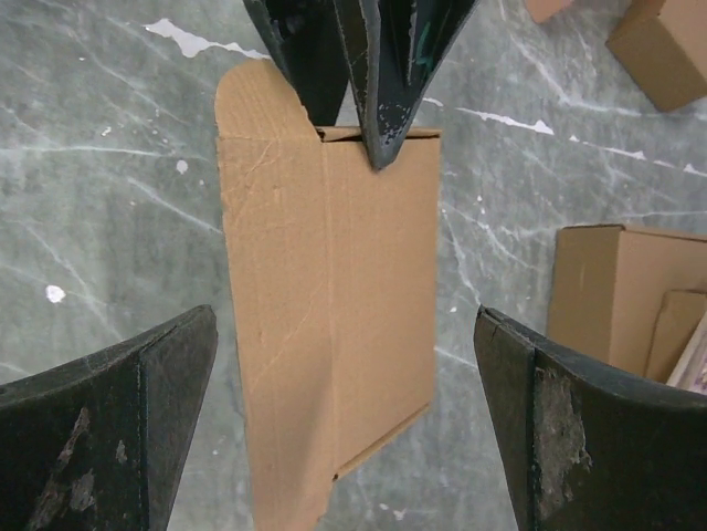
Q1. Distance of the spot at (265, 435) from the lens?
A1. About 17.8 centimeters.

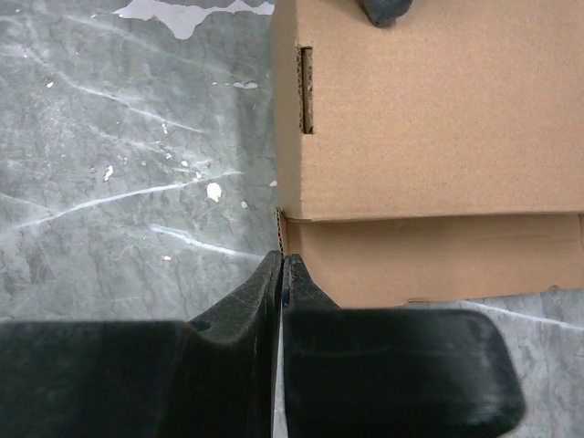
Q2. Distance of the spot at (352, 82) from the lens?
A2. About 12.6 centimeters.

